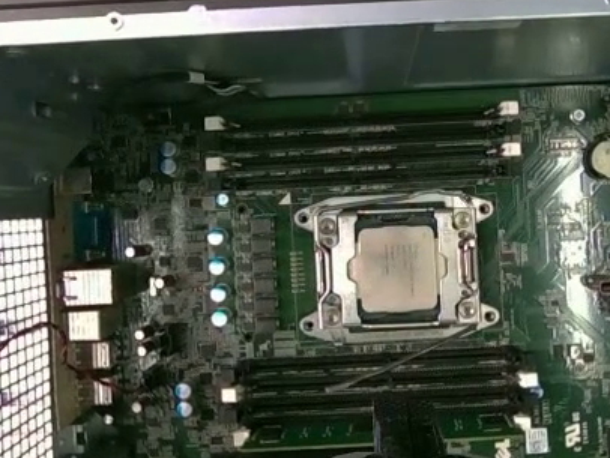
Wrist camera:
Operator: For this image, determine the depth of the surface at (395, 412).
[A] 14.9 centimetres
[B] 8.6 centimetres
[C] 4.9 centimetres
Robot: A
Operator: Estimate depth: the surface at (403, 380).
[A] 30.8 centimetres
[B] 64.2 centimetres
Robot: A
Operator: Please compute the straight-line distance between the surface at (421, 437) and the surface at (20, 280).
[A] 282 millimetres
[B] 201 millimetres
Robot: B
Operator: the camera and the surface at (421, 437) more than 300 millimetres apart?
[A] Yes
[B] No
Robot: B
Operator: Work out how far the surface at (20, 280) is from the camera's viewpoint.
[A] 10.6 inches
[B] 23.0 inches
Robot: A
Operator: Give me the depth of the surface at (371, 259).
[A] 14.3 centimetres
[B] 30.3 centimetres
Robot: B
